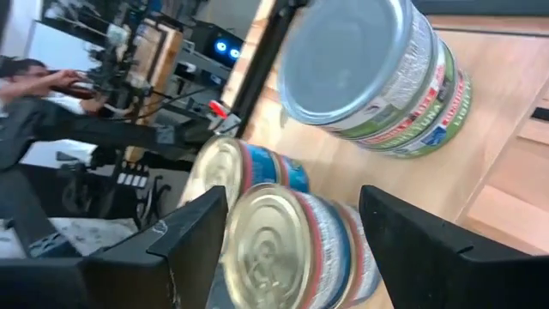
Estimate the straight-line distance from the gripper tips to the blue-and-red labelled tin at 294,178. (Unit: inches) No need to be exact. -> Estimated at 6 inches.
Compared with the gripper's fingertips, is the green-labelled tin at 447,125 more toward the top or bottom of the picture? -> The green-labelled tin at 447,125 is nearer the top of the picture than the gripper's fingertips.
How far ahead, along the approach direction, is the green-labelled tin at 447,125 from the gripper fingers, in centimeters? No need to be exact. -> 8 centimeters ahead.
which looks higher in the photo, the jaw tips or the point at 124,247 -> In the photo, the jaw tips appear higher than the point at 124,247.
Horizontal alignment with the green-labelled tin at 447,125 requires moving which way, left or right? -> Should be right.
